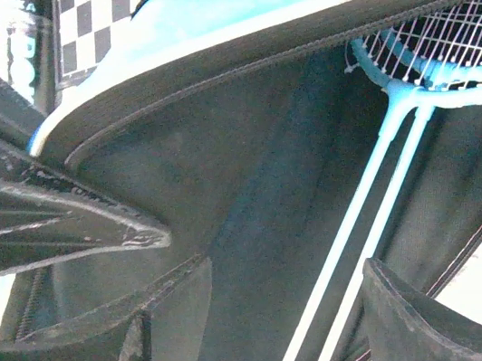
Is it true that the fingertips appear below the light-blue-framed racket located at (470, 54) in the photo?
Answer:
Yes.
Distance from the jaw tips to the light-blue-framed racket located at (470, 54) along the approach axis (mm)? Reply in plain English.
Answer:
Approximately 133 mm.
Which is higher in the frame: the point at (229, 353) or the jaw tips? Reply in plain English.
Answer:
In the frame, the jaw tips appear higher than the point at (229, 353).
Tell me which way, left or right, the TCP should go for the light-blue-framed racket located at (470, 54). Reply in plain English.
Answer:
My answer: right.
